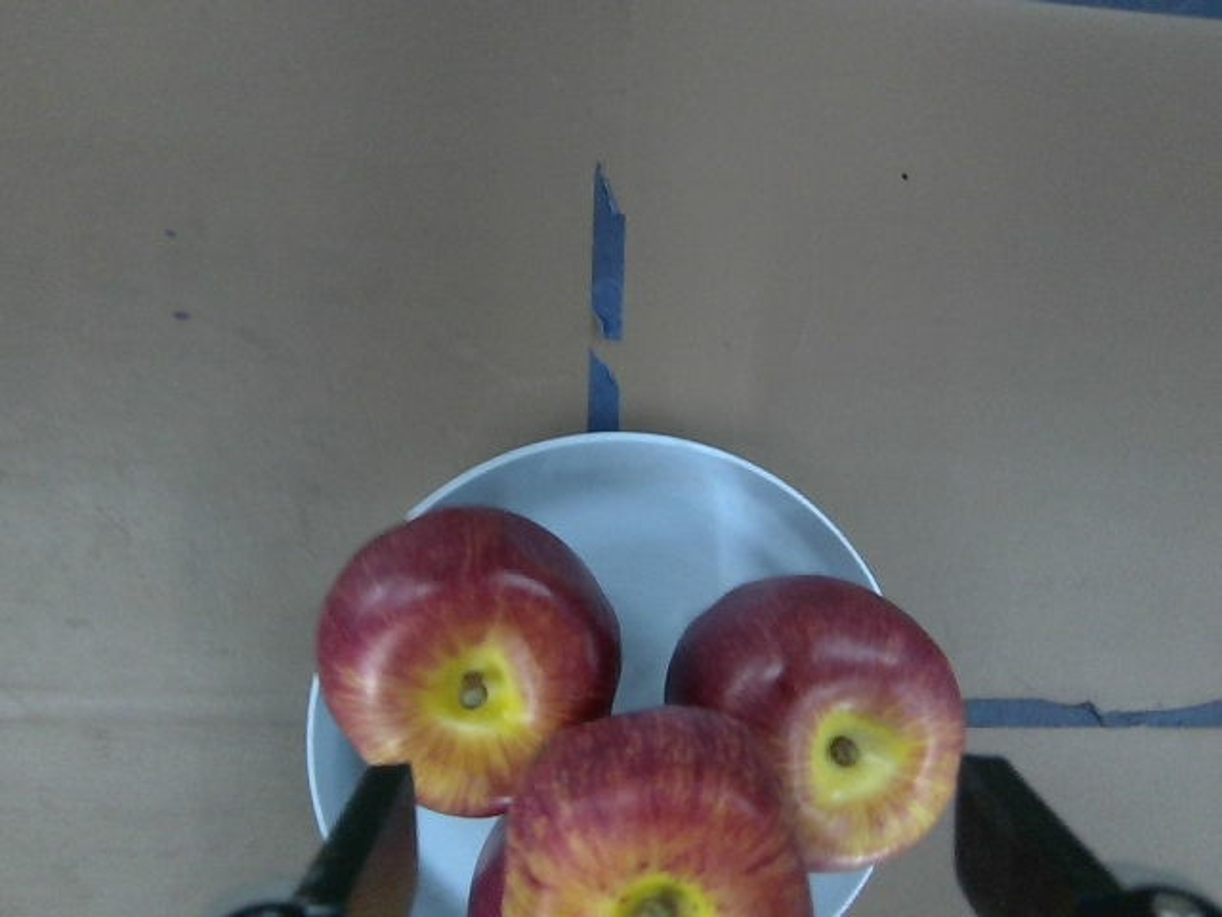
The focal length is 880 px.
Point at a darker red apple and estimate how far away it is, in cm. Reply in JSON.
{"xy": [646, 812], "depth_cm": 16.0}
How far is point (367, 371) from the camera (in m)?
0.266
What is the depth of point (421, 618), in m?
0.203
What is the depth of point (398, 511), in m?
0.271
